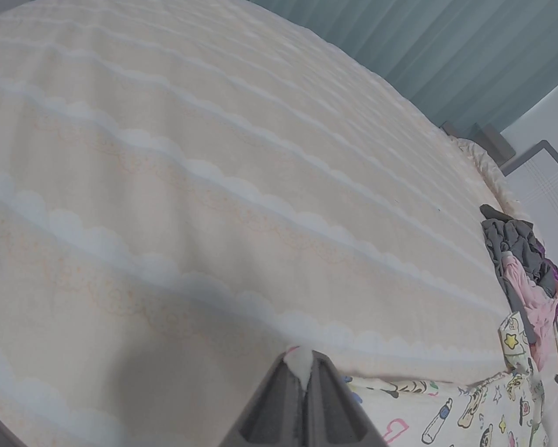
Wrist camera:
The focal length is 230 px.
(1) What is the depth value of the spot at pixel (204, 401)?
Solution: 8.0 cm.
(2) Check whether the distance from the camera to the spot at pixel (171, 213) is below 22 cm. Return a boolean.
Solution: True
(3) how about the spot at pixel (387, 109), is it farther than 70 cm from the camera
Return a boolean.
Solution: False
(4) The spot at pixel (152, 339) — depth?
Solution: 8.7 cm.
